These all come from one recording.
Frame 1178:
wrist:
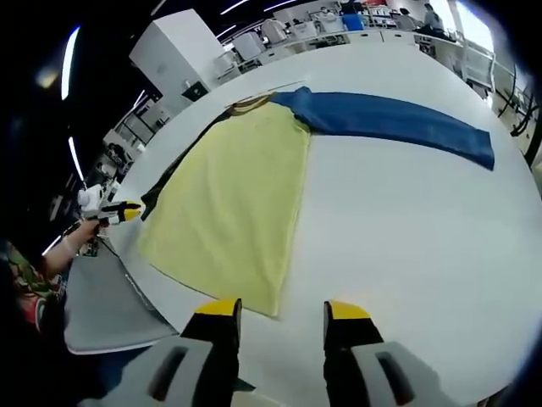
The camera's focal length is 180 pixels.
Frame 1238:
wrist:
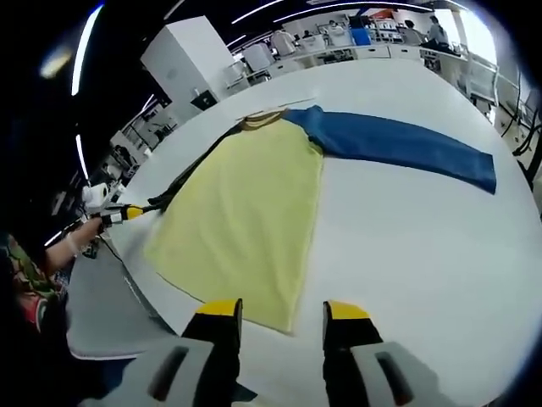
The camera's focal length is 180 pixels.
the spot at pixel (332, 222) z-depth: 17.4 cm
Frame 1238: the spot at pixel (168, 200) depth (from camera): 38.0 cm
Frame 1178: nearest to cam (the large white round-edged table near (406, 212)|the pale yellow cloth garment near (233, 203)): the large white round-edged table
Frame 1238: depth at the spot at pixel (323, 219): 18.0 cm
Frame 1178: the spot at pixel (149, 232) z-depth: 29.9 cm
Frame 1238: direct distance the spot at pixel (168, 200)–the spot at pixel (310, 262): 38.2 cm
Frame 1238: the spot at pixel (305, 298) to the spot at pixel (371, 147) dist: 20.5 cm
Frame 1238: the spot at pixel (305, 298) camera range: 14.2 cm
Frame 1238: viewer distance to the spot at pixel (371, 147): 20.8 cm
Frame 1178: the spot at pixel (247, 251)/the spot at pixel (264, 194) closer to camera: the spot at pixel (247, 251)
